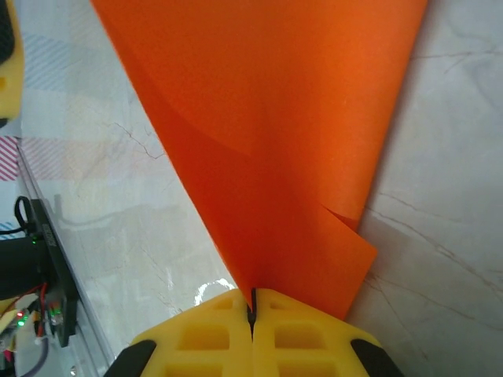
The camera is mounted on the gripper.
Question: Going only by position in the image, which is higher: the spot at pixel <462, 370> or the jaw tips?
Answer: the jaw tips

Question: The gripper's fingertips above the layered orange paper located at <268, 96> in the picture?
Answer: no

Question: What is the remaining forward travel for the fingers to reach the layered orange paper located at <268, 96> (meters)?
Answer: 0.013 meters

